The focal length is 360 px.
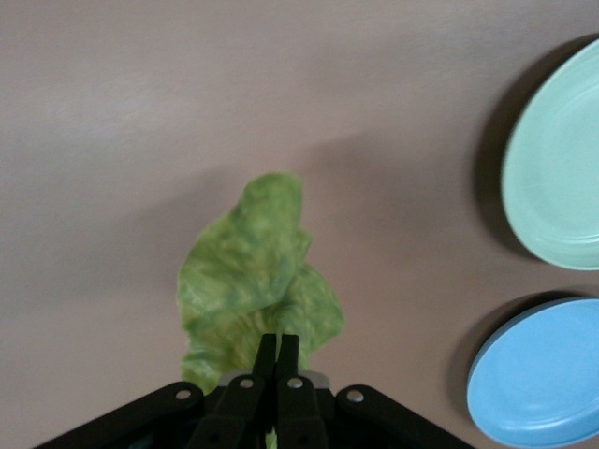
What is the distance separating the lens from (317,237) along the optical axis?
0.32 m

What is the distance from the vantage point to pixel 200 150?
0.29 metres

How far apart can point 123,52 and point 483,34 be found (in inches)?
10.45

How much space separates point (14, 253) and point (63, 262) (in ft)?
0.13

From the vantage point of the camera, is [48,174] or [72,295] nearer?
[48,174]

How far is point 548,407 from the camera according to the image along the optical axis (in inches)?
15.84

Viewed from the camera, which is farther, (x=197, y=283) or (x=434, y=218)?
(x=434, y=218)

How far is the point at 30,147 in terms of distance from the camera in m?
0.28

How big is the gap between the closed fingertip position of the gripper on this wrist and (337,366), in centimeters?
22.9

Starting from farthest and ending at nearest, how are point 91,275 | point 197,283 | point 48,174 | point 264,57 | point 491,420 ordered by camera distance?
point 491,420 > point 91,275 > point 48,174 > point 264,57 > point 197,283

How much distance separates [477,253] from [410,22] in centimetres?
20.4

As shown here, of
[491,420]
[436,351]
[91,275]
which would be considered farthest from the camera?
[491,420]

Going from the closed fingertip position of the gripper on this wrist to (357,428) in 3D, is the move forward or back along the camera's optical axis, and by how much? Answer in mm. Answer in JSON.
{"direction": "back", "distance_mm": 60}

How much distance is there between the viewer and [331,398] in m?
0.12

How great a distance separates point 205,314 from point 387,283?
22.0 centimetres

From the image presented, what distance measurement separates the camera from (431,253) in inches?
13.05

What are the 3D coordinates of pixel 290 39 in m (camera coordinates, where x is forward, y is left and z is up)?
(0.263, 0.009, 0.138)

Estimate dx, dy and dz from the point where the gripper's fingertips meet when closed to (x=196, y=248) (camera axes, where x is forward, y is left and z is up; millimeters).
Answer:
(6, 40, 53)

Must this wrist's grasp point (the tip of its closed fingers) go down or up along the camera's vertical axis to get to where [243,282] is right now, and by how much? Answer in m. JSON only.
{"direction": "up", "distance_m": 0.038}

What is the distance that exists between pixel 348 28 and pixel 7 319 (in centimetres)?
39.3

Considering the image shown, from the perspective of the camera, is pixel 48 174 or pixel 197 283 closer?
pixel 197 283

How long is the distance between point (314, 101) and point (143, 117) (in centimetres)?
13.3

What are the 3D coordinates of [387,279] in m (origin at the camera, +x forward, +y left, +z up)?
(0.339, -0.079, -0.047)

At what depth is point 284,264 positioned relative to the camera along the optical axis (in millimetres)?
165

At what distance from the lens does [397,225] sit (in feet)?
1.05

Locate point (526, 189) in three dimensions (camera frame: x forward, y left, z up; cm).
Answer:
(30.4, -18.9, 3.3)

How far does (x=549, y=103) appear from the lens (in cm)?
27.9
